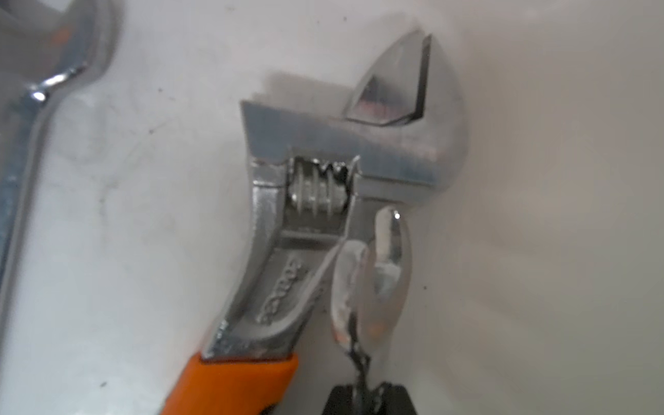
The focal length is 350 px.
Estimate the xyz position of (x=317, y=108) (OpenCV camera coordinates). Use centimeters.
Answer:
(-0.3, -2.4, 9.0)

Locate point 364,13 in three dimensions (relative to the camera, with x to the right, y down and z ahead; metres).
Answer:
(0.009, -0.047, 0.088)

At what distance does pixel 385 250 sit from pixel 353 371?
33 mm

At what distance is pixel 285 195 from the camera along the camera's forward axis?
0.277 ft

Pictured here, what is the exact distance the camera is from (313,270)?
9.0cm

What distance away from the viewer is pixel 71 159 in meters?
0.082

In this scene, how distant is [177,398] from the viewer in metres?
0.083

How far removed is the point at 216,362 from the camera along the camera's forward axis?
0.085 m

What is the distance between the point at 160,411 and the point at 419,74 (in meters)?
0.101

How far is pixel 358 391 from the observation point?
0.291ft

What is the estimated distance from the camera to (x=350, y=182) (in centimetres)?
8.6

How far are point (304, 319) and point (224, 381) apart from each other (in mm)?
22

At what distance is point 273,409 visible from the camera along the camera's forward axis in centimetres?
9.0

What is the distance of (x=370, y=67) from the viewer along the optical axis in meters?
0.090

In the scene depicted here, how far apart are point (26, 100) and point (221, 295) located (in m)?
0.057

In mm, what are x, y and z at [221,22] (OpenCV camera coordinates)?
(-26, -41, 84)

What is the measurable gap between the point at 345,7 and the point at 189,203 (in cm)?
5.9
